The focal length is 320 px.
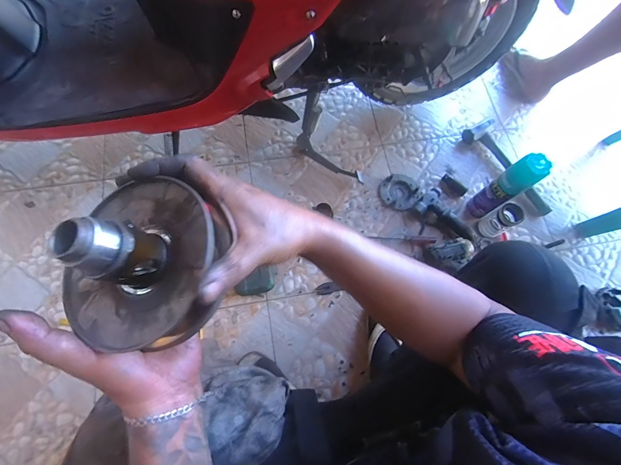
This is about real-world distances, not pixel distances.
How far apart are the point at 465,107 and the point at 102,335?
3.888 ft

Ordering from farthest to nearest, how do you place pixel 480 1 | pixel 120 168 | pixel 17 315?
1. pixel 120 168
2. pixel 480 1
3. pixel 17 315

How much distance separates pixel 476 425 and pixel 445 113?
103.1 centimetres

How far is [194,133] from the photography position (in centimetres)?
95.9

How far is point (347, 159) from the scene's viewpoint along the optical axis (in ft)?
3.15

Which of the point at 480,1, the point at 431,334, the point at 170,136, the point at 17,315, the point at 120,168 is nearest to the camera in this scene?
the point at 17,315

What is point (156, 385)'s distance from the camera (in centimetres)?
25.4

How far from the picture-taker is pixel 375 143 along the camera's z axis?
3.224 ft

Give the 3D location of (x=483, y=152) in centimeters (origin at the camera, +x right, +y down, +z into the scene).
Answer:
(53.6, -24.7, 98.5)

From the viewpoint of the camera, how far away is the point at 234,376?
1.309 ft

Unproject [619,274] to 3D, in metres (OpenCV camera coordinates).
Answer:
(0.864, 0.116, 0.890)

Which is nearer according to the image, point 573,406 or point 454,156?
point 573,406

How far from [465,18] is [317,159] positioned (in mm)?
468

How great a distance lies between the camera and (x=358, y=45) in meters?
0.65

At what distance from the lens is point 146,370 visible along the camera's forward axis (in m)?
0.25

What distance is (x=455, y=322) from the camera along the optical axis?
1.047 feet

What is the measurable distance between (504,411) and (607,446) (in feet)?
0.29

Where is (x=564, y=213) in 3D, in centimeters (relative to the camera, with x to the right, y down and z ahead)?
(75.8, -5.8, 94.9)

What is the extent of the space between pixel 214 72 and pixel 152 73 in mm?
150

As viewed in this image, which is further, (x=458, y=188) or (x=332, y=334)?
(x=458, y=188)

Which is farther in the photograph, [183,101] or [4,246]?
[4,246]

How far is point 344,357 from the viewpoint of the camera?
771mm

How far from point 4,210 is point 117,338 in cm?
93.6
